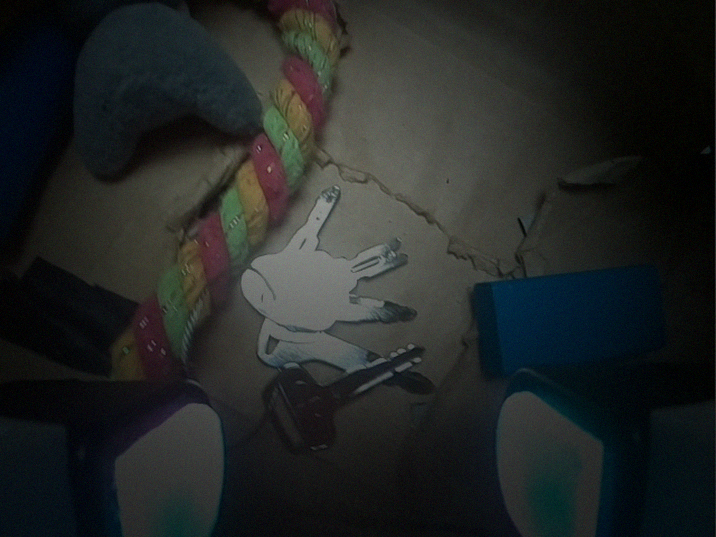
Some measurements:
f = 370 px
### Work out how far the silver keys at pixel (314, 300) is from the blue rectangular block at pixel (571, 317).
0.081 meters

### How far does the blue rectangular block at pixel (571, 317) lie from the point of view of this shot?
0.112 meters

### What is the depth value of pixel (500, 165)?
0.134 meters

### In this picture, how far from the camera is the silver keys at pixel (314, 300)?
0.123 meters

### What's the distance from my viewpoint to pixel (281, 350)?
0.120 meters

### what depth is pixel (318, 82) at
0.114 meters

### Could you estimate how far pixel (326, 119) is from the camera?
0.131 meters

